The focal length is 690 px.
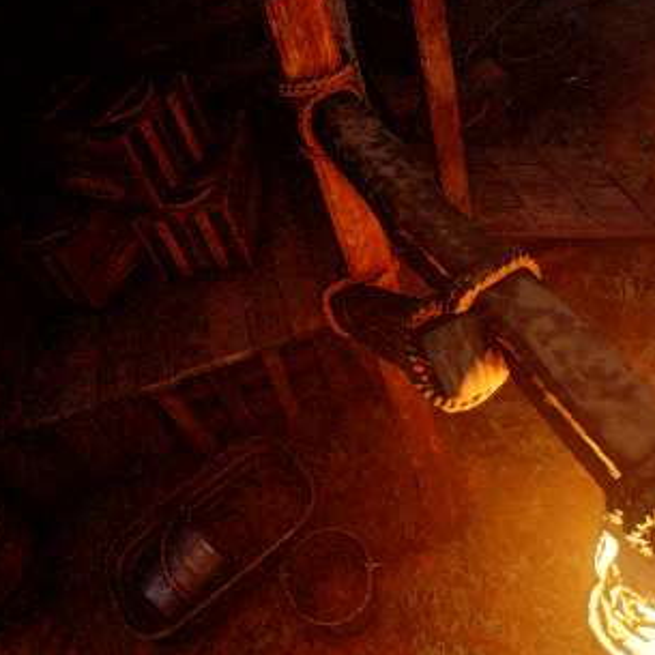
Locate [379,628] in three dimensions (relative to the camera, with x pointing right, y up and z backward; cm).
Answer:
(26, -162, -404)

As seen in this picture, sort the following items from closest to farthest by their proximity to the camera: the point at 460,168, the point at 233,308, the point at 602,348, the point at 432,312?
1. the point at 602,348
2. the point at 432,312
3. the point at 460,168
4. the point at 233,308

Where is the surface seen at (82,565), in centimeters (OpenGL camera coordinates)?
(-165, -156, -466)

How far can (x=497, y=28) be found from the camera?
5818 millimetres

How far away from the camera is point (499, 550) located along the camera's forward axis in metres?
4.16

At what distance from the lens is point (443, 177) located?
3642 mm

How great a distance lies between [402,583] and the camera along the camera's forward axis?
13.6ft

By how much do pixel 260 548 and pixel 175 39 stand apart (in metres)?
3.43

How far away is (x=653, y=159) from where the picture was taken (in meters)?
5.15

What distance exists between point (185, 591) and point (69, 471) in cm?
127

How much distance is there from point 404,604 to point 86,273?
2.73 meters

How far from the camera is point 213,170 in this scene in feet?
14.1

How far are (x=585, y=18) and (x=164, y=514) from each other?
541 centimetres

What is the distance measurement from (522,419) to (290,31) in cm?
335

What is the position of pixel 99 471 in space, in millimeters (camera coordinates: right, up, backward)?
(-1604, -980, -4809)

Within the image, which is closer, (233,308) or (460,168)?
(460,168)

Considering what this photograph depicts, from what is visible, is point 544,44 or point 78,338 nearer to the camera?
point 78,338

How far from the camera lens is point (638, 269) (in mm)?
4799

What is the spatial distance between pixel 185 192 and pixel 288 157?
3.96ft

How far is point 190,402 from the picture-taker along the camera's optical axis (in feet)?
14.8

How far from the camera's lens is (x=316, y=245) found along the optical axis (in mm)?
4542

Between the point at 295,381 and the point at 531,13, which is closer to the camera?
the point at 295,381

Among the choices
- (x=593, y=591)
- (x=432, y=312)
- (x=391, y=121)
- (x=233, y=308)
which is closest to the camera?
(x=432, y=312)
